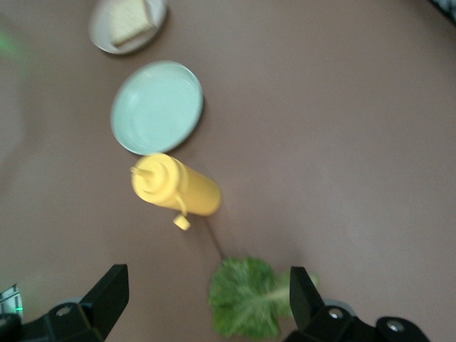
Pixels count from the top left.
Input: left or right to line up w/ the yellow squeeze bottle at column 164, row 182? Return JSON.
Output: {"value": "left"}
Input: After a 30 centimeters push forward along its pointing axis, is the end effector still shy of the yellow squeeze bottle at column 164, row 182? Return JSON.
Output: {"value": false}
